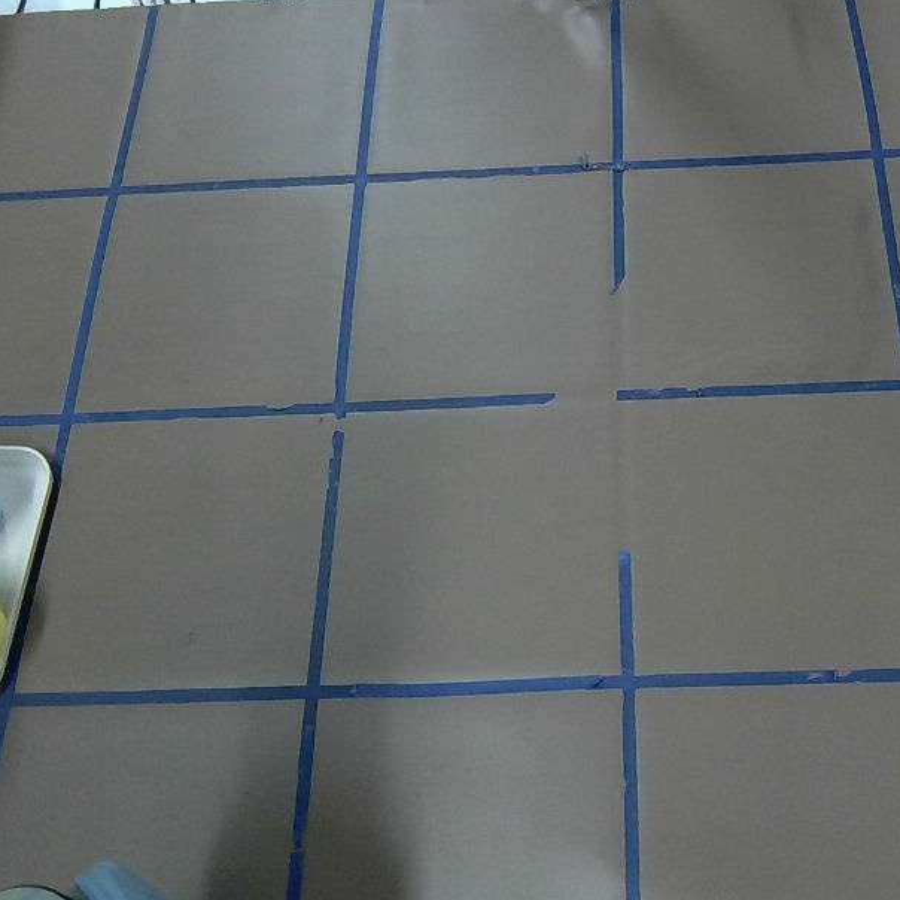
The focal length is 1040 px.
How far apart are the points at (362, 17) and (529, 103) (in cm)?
21.9
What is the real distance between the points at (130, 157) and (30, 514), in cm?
37.3
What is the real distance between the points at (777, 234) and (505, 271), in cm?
24.8
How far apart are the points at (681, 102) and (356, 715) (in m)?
0.63
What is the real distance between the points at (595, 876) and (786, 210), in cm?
58.1
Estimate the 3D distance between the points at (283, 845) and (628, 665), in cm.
27.9
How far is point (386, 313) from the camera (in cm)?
93.3
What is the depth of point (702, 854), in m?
0.73
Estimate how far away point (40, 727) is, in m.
0.80
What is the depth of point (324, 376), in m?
0.91
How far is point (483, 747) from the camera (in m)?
0.77
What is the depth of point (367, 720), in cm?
78.1
